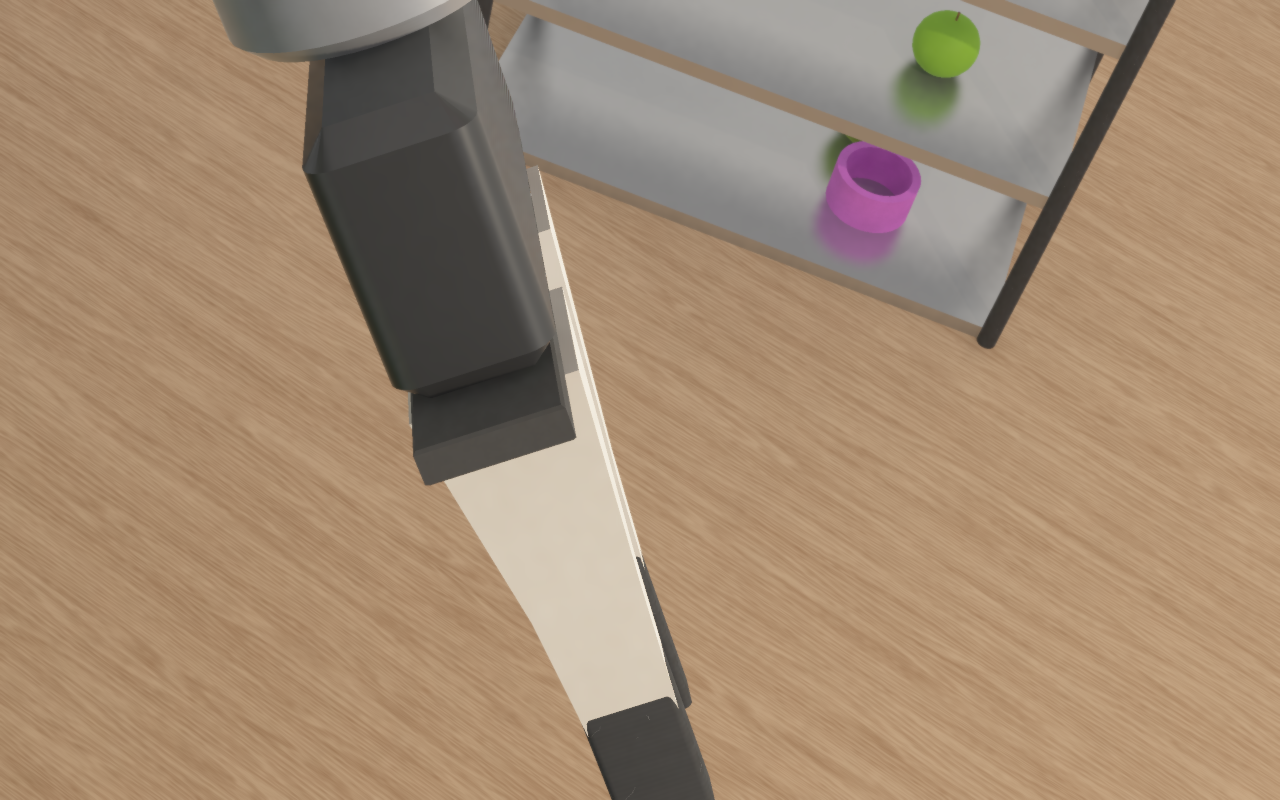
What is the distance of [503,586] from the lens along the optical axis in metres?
1.832

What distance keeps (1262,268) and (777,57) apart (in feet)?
2.229

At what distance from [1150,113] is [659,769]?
7.358ft

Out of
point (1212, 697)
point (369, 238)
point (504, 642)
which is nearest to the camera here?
point (369, 238)

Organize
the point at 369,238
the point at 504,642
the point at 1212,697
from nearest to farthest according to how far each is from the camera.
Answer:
the point at 369,238
the point at 504,642
the point at 1212,697

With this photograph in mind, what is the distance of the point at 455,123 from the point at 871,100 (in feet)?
5.935

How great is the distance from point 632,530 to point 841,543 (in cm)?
158.9

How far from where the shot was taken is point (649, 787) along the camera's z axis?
36.2 centimetres

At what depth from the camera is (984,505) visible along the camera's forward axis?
6.606ft

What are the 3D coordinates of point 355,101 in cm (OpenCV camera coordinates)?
(-3.9, -4.1, 27.3)

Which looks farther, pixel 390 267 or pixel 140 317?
pixel 140 317

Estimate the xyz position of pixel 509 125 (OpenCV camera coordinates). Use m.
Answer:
(-0.022, -0.046, 0.332)

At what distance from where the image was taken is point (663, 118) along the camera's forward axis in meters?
2.254

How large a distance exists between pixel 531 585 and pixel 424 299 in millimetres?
71

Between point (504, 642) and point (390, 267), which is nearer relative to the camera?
point (390, 267)

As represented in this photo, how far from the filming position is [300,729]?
66.83 inches

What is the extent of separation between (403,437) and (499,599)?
20.0 centimetres

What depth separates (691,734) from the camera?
0.361 metres

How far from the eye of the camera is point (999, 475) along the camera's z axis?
6.703ft

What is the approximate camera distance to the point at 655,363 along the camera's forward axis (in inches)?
80.42

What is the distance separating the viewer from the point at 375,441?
1.906 m

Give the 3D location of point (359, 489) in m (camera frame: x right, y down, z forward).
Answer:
(-0.262, 0.084, 1.867)
